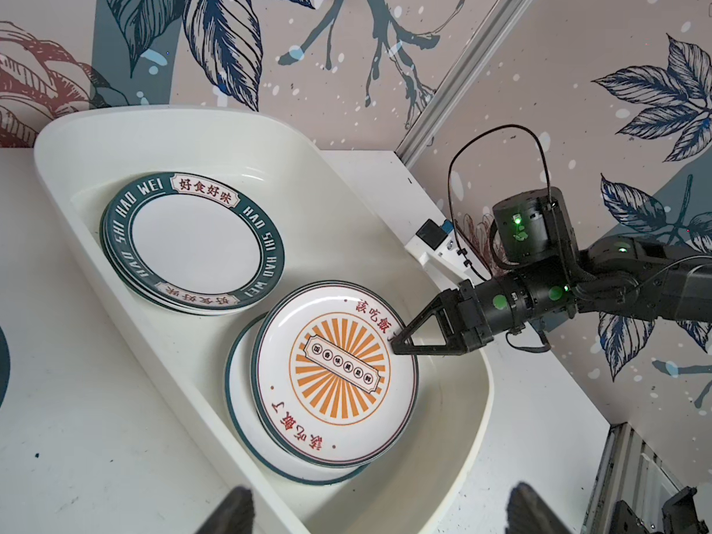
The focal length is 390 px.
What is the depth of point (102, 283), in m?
0.29
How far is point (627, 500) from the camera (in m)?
0.64
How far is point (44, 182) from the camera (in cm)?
30.0
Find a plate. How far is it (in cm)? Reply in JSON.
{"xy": [332, 383], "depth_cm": 41.7}
